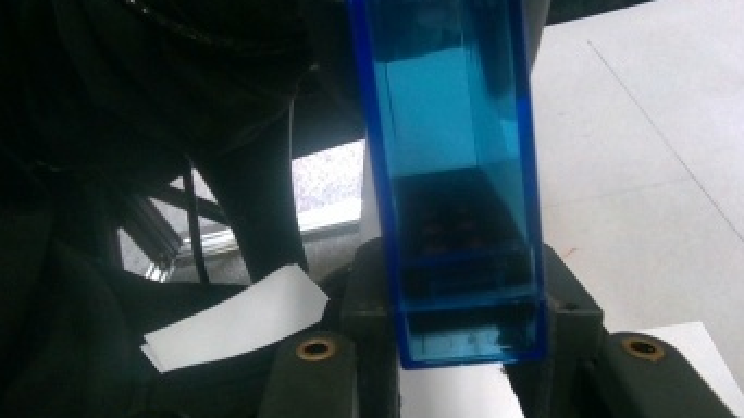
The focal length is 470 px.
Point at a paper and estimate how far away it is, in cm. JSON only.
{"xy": [279, 308], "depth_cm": 30.5}
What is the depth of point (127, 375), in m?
0.247
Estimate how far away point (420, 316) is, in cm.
7.9
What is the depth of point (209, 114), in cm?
28.2
